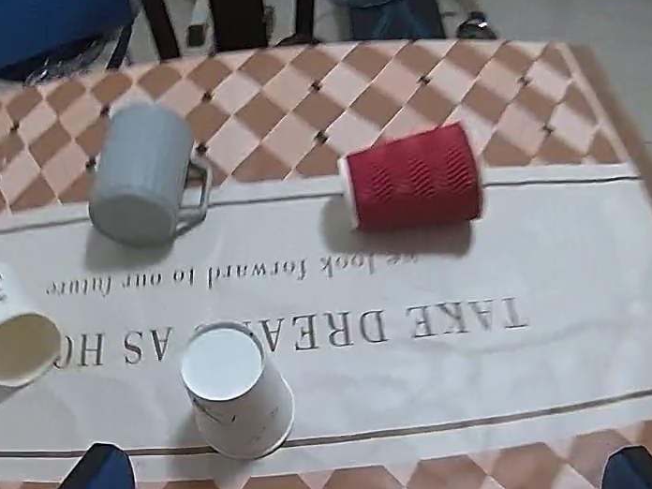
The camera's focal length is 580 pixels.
Q1. Measured side to side, is the red ribbed cup at column 414, row 186 larger than 5 inches?
A1. no

Q2. What distance is there between the tablecloth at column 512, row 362 and the grey mug at column 142, row 186?
A2. roughly 12.6 inches

Q3. which one closer to camera, the white paper cup at column 239, row 394 or the tablecloth?
A3. the white paper cup

